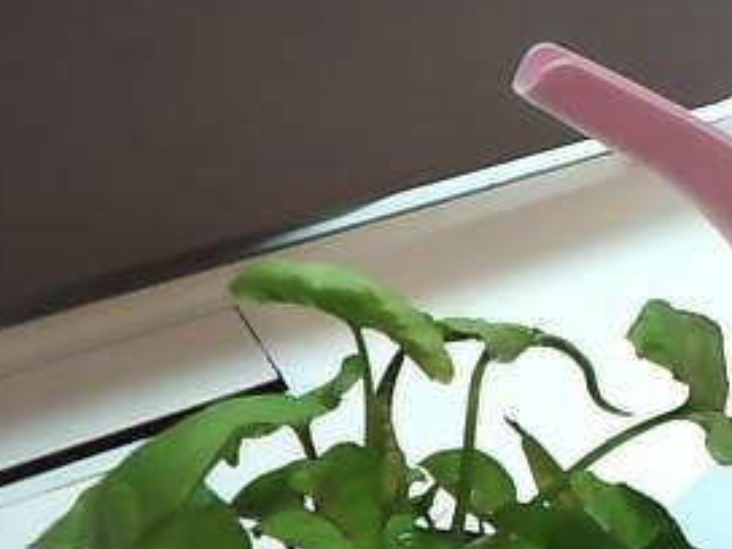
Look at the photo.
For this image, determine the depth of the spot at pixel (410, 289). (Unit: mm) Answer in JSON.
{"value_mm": 771}
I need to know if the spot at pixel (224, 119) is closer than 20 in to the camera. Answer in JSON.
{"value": false}
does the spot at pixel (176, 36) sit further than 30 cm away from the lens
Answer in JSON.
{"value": true}
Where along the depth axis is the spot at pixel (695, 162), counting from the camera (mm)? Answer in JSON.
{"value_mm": 349}
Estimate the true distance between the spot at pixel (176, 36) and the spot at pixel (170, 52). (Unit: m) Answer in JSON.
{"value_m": 0.010}
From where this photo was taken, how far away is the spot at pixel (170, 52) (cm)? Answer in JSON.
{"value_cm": 71.7}
